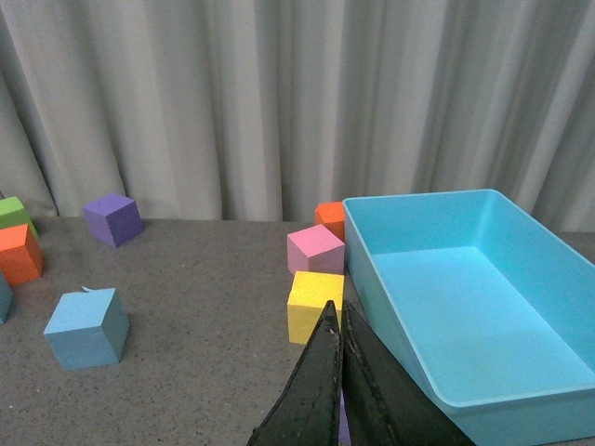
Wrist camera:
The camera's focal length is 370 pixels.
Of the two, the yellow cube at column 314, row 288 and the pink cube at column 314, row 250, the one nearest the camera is the yellow cube.
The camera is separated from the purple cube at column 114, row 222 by 0.581 m.
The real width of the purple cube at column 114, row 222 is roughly 0.080 m.
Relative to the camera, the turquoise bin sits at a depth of 0.478 m.
